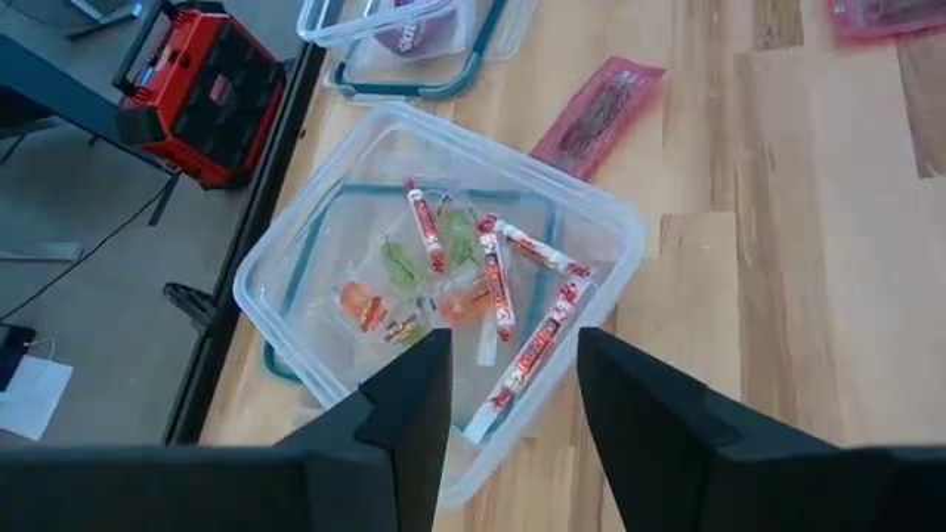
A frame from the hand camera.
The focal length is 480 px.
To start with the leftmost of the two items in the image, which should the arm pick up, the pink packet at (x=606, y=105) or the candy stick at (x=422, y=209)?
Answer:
the candy stick
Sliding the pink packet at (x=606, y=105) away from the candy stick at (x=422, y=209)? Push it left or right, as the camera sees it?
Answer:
right
